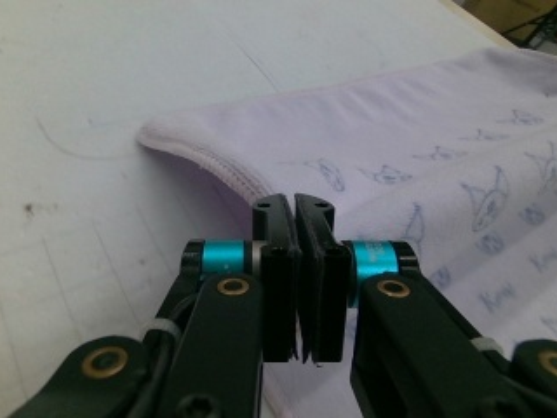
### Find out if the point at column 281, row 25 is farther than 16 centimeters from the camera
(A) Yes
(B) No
A

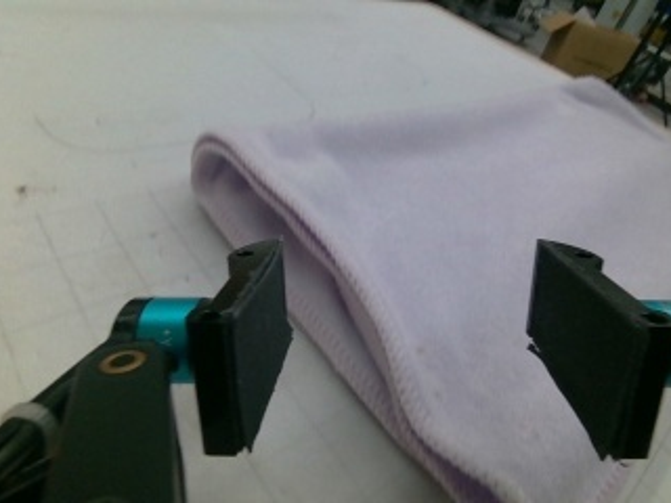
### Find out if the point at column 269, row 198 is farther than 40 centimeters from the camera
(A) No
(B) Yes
A

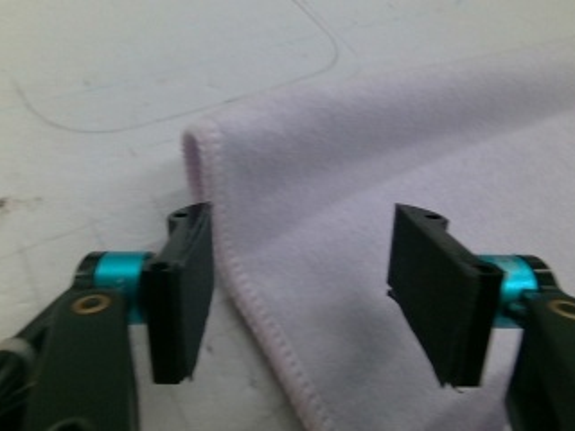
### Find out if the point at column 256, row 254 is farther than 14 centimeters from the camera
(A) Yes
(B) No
B

